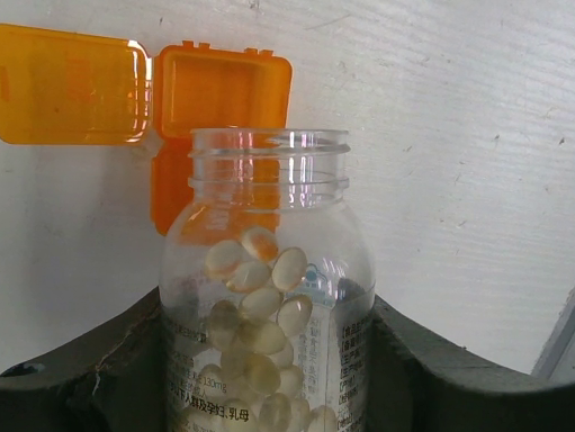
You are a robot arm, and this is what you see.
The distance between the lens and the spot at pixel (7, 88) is one hundred five millimetres.
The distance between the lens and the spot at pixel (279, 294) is ninety-one millimetres.
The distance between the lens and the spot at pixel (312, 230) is ninety-six millimetres.
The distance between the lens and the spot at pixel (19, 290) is one hundred fifty-eight millimetres.
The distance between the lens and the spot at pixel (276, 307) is ninety-one millimetres.
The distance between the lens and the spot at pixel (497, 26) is one hundred sixty-one millimetres.
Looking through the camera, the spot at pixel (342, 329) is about ninety-five millimetres away.
